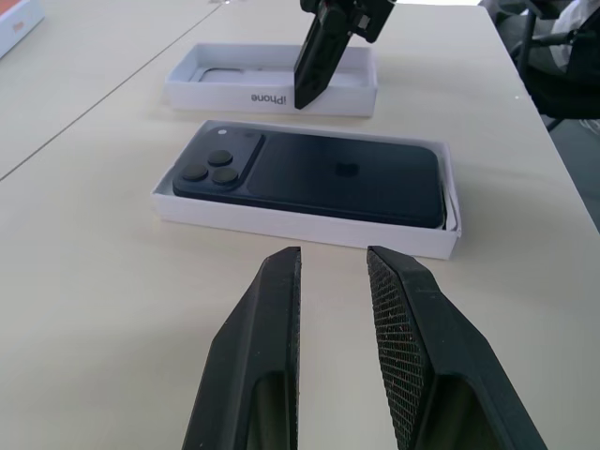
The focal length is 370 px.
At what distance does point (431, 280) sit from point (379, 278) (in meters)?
0.02

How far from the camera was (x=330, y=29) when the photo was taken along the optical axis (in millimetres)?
248

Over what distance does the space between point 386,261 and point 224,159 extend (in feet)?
0.52

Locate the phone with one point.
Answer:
(313, 178)

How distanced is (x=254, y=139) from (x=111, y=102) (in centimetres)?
17.9

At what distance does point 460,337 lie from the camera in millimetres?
63

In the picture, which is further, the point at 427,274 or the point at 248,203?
the point at 248,203

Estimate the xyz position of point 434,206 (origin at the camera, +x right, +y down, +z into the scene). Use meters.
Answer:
(0.071, -0.010, 0.194)

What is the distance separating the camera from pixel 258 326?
0.07 metres

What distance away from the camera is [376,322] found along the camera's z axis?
0.09 metres

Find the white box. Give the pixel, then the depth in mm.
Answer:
(281, 223), 203 mm

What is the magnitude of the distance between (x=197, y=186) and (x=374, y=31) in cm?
16.1

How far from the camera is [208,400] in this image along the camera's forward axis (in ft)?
0.18

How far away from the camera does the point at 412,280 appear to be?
7.4 centimetres

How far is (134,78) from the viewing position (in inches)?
14.54

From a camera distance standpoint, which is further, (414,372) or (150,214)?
(150,214)

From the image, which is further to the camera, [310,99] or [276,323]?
[310,99]

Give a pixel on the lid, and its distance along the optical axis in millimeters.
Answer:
(272,92), 298 millimeters

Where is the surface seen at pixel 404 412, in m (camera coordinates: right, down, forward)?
(0.020, 0.035, 0.069)

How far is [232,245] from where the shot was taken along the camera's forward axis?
214 millimetres
